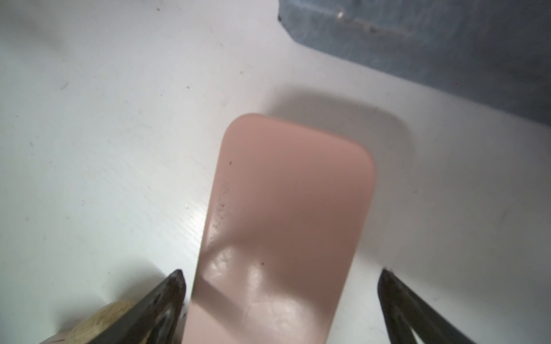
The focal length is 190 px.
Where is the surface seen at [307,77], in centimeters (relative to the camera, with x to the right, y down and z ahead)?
(1.7, -4.6, 10.2)

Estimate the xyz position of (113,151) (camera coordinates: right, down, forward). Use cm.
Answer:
(-11.0, -1.2, 13.1)

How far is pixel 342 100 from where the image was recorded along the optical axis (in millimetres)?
100

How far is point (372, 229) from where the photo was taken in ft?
0.34

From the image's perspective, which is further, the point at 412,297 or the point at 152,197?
the point at 152,197

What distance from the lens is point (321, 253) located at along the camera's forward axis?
0.249 ft

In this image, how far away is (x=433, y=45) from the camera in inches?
2.58

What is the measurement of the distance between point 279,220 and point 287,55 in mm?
80

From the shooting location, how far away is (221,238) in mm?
83

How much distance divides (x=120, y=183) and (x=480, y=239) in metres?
0.21

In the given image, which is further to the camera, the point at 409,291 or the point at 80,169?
the point at 80,169

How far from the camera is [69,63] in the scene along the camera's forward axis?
0.13 metres

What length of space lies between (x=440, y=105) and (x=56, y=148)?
246 millimetres

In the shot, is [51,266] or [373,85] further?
[51,266]

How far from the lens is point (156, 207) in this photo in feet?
0.43

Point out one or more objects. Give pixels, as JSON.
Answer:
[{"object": "pink glasses case", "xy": [292, 194]}]

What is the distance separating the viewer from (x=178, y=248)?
0.13 meters

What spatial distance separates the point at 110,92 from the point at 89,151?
0.04 meters
